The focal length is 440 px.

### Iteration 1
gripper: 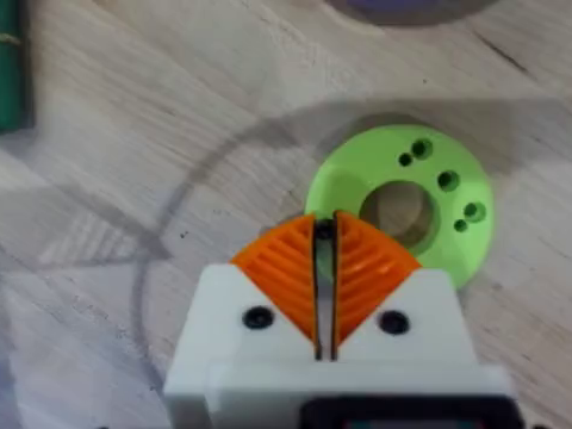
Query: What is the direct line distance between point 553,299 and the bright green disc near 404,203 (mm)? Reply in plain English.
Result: About 94 millimetres, straight-line.
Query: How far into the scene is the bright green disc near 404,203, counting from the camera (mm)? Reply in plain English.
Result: Roughly 211 millimetres from the viewpoint.

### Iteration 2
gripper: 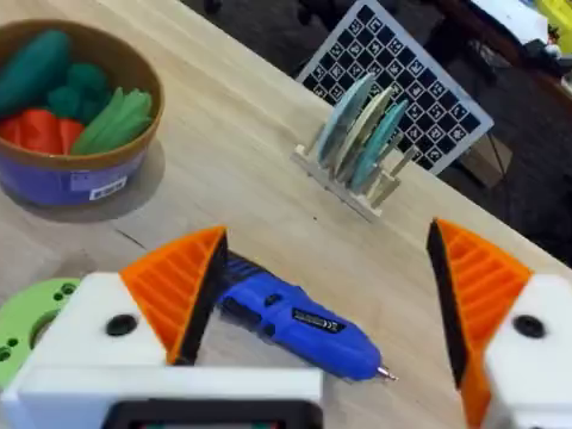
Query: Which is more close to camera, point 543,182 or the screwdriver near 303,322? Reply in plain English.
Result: The screwdriver near 303,322 is closer.
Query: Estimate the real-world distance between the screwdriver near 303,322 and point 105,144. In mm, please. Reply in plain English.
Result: Looks like 213 millimetres.
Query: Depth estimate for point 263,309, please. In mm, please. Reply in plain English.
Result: Approximately 373 millimetres.
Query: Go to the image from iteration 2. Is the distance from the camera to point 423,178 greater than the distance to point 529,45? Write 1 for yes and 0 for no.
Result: 0
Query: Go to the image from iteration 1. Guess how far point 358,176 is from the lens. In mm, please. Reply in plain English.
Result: It's 199 millimetres away.
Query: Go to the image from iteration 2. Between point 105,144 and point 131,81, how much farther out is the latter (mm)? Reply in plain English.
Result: Point 131,81 sits 55 millimetres further back.
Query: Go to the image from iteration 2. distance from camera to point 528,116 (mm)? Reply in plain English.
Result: 2595 millimetres or so.
